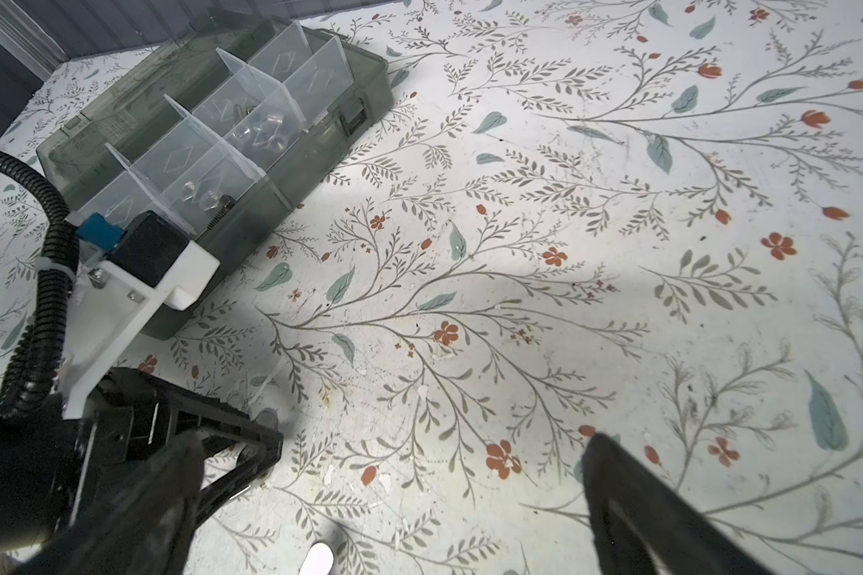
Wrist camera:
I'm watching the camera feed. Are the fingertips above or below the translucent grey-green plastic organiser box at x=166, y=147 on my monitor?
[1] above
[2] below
[2]
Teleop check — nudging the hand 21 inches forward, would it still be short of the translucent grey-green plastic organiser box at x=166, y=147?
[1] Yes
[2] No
[2]
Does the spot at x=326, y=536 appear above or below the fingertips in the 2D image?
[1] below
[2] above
[1]
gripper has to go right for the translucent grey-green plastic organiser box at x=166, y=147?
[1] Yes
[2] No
[2]
